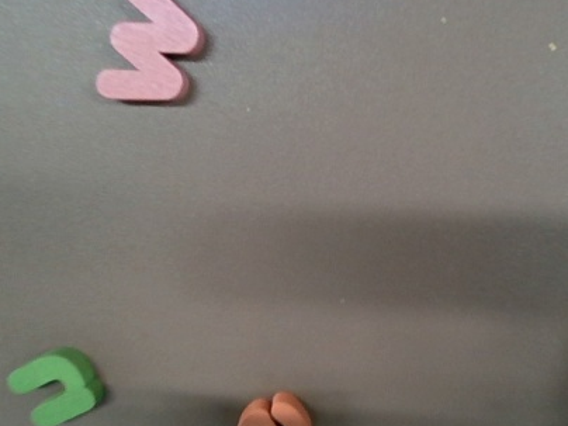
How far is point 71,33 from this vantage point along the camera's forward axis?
0.173 metres

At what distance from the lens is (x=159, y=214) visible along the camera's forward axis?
0.178 m

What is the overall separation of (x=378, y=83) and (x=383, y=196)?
3.4cm

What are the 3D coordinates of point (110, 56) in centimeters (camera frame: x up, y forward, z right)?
(4.7, 17.3, -5.3)

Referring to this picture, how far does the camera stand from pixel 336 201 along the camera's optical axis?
17.2 cm

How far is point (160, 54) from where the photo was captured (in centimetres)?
16.5

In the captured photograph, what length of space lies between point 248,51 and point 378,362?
10.8 centimetres

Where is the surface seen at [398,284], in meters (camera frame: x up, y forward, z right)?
(-0.023, 0.174, 0.037)

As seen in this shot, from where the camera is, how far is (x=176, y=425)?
0.188 metres

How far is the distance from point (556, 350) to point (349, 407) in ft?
0.235

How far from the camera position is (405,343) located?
176mm

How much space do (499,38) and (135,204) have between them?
12.3 centimetres

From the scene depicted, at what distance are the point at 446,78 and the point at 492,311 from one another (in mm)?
76

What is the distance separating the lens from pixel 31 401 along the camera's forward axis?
0.191 m

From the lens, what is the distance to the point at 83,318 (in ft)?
0.607

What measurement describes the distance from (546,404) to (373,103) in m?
0.116

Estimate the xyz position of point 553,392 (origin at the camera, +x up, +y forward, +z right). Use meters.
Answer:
(-0.061, 0.174, 0.091)

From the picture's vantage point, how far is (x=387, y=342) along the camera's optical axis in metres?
0.177
